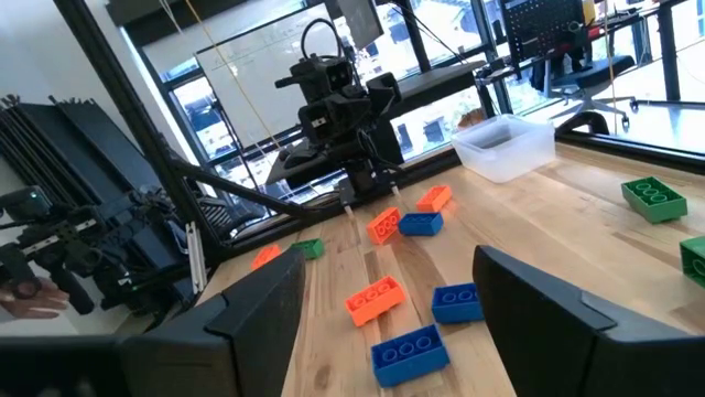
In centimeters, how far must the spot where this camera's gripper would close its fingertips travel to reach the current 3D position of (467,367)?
24.0

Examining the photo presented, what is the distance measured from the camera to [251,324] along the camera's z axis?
6.6 centimetres

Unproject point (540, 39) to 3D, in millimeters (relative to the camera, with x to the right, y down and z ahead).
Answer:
(1133, -1005, 2223)

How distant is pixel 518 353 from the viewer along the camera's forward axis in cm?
8.2

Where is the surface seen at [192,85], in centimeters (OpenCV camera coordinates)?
(-166.9, -113.5, 353.7)

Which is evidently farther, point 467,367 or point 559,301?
point 467,367

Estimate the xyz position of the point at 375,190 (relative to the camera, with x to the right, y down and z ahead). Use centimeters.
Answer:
(3.3, -2.0, 76.5)

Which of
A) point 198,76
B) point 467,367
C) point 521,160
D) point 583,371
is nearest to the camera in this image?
point 583,371

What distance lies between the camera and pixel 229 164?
12.366ft

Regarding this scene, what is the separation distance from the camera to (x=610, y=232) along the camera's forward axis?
38.7 cm

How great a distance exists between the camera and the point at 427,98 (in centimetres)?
112.7

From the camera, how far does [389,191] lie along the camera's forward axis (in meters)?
0.77

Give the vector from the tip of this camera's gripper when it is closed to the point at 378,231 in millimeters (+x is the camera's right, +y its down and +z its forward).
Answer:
(19, 32, 466)

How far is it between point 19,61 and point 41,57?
0.506 ft

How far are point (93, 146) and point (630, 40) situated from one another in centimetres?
447.9

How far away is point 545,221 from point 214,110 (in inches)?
146.10

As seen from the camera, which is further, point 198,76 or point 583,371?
point 198,76

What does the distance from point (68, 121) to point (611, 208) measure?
3423 mm

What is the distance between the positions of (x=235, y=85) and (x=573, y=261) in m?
3.48

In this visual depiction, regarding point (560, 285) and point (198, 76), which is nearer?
point (560, 285)

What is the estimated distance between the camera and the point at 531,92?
3272 millimetres

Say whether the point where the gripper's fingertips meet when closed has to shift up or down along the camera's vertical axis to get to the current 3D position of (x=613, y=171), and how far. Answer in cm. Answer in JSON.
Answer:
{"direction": "up", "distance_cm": 5.8}

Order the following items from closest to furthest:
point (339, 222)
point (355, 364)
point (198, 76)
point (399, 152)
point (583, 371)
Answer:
1. point (583, 371)
2. point (355, 364)
3. point (339, 222)
4. point (399, 152)
5. point (198, 76)

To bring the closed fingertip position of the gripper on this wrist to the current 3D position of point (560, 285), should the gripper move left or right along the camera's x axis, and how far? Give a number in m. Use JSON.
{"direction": "right", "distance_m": 0.033}

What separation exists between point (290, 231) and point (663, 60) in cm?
345.7

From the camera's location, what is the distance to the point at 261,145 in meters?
3.51

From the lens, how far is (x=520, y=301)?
80 millimetres
